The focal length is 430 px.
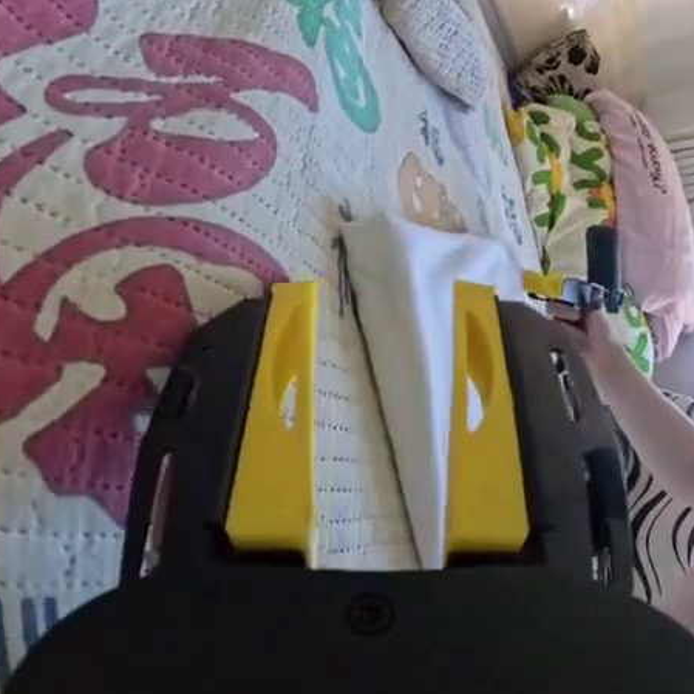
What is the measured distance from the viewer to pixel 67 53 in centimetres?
10.5

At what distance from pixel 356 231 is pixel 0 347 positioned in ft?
0.580

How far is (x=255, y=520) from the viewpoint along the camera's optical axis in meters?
0.069

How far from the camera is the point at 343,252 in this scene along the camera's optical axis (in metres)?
0.234

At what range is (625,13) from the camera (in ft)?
3.855

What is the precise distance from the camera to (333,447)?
0.200 m

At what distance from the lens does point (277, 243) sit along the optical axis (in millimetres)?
185

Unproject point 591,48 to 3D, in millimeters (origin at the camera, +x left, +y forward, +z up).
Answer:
(-913, 1194, 1084)

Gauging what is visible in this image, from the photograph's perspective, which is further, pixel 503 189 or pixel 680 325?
pixel 680 325

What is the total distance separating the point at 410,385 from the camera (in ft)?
0.738

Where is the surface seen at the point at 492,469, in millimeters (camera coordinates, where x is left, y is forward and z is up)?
(-25, 73, -22)

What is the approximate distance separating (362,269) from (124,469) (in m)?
0.154

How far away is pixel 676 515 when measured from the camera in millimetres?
859

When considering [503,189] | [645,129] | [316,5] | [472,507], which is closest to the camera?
[472,507]

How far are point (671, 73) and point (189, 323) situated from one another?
238.5 cm

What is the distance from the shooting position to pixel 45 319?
0.336 feet

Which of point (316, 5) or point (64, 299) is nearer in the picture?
point (64, 299)

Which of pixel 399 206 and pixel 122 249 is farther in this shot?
pixel 399 206

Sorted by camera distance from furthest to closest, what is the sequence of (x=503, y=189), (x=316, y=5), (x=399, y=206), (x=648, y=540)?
1. (x=648, y=540)
2. (x=503, y=189)
3. (x=399, y=206)
4. (x=316, y=5)

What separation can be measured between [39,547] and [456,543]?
0.102 m

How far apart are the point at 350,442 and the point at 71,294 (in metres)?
0.143

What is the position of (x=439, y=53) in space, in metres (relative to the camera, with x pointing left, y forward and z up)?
(-0.100, 0.399, 0.322)

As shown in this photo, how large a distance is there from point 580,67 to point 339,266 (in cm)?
166.3
